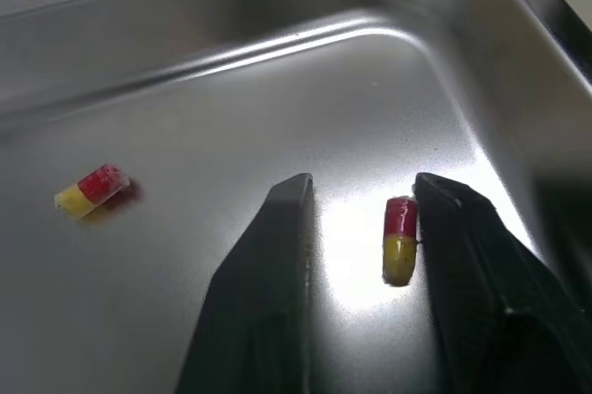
The direct distance between the tray at [362, 49] and the red-yellow capsule at [398, 245] works out to 6.6 centimeters.
At full length, the red-yellow capsule at [398, 245] measures close to 2.1 centimeters.
The range from the camera to the tray at [362, 49] is 13.1 centimeters.
